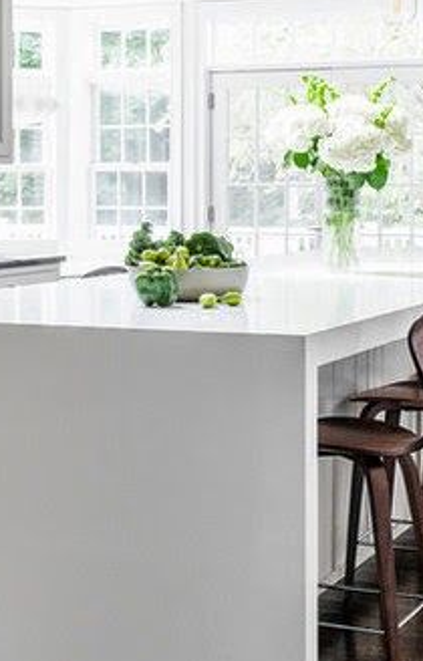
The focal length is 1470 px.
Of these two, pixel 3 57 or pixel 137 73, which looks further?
pixel 137 73

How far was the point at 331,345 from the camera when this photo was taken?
3.23 metres

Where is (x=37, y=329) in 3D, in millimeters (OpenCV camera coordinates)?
(-393, -3, 3337)

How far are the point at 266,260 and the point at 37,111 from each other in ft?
13.9

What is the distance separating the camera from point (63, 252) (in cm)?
1049

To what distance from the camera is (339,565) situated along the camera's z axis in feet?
14.6

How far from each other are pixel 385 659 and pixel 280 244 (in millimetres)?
6829

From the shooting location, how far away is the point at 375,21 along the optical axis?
991 centimetres

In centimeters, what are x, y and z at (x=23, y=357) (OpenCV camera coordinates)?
(-43, 6, 335)

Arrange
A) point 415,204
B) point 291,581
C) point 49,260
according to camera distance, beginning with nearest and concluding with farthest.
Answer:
1. point 291,581
2. point 49,260
3. point 415,204

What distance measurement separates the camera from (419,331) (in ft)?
11.4

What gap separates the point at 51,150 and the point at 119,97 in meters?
0.62

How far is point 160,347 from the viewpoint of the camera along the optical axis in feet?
10.5

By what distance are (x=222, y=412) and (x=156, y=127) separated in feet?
24.8

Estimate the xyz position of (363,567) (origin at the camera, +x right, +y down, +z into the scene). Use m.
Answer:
(0.46, 0.72, 4.59)

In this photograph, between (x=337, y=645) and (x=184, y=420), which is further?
(x=337, y=645)

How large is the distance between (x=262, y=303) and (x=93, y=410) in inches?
27.9

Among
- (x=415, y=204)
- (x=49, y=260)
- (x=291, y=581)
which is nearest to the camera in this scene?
(x=291, y=581)

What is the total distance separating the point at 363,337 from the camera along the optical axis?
3453mm

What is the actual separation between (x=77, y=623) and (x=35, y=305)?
856 millimetres

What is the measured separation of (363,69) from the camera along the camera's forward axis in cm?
998

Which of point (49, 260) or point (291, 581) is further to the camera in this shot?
point (49, 260)

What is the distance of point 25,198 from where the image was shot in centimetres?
1052
